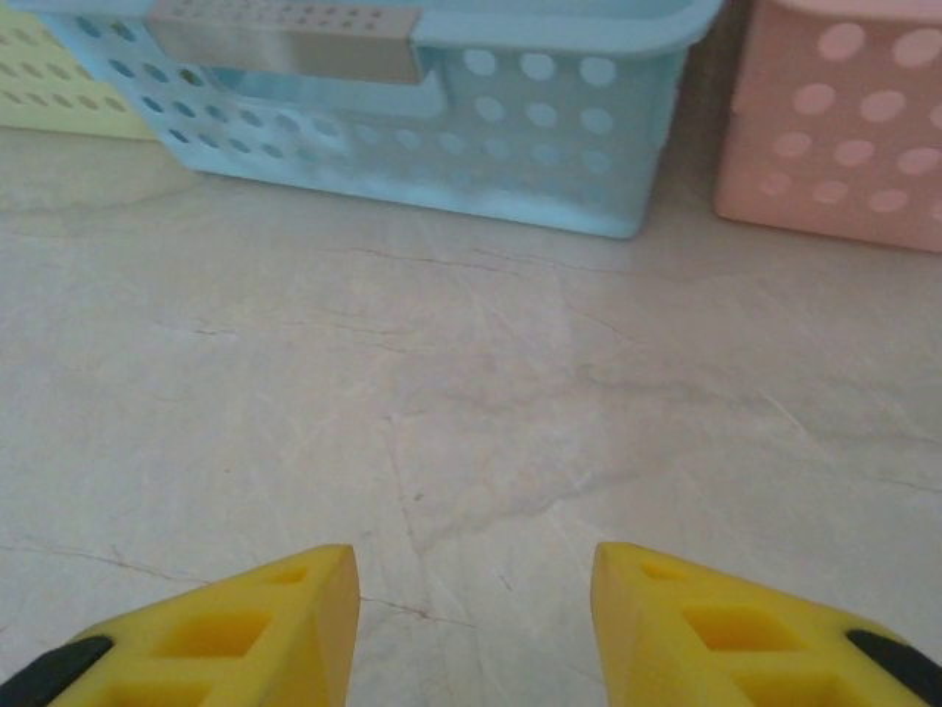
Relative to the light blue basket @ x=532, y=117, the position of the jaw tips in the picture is lower.
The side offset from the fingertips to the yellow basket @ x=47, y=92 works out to 18.1 cm to the left.
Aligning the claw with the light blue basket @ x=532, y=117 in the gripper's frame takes 1.6 cm to the right and 6.2 cm up.
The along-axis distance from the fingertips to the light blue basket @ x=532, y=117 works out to 9.8 cm.
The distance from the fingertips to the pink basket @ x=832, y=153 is 14.1 cm.
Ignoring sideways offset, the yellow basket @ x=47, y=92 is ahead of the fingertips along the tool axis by 20.2 cm.
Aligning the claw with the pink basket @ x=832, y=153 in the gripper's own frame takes 9.4 cm to the right and 5.4 cm up.
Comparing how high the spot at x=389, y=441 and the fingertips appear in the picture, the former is higher.
